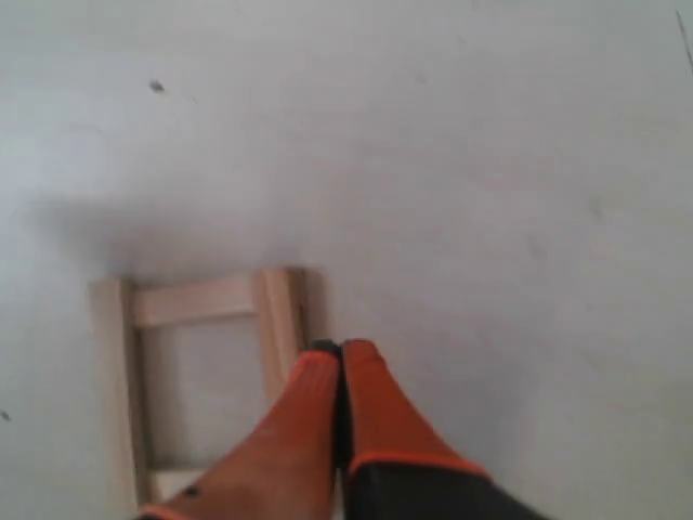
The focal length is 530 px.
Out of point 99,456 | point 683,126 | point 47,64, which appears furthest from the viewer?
point 47,64

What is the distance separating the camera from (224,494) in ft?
0.206

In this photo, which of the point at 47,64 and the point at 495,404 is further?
the point at 47,64

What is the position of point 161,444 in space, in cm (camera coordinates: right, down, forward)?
(-8.6, 9.7, 25.2)

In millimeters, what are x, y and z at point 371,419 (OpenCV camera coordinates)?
(4, 28, 83)

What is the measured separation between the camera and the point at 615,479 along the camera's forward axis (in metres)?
0.199

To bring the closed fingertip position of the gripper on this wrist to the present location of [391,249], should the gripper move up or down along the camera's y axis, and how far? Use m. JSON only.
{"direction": "up", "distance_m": 0.027}

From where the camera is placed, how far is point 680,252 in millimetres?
195

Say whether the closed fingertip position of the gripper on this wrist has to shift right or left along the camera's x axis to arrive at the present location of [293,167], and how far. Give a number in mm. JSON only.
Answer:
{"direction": "left", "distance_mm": 23}

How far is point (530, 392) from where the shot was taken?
0.682 ft

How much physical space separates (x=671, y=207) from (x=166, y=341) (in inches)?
8.66

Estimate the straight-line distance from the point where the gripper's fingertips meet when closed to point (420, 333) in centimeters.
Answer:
10.5

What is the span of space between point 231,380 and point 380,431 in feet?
0.579

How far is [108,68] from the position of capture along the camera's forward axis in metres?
0.274

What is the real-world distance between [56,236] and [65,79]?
0.270 ft

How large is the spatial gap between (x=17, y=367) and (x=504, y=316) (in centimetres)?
24.2

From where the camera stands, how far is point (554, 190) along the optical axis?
208 millimetres

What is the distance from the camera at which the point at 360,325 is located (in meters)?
0.228

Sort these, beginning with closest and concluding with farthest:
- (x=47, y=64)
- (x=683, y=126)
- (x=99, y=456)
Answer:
(x=683, y=126), (x=99, y=456), (x=47, y=64)

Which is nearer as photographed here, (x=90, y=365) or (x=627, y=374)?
(x=627, y=374)

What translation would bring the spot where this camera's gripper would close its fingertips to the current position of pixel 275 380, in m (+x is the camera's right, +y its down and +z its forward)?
(-0.030, 0.031, 0.115)

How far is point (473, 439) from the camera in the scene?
21.3cm

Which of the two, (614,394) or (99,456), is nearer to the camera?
(614,394)

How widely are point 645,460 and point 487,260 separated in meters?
0.091

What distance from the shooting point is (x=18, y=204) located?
0.929ft

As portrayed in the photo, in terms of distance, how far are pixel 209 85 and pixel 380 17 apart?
86mm

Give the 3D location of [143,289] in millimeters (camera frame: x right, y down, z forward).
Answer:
(-97, 25, 258)
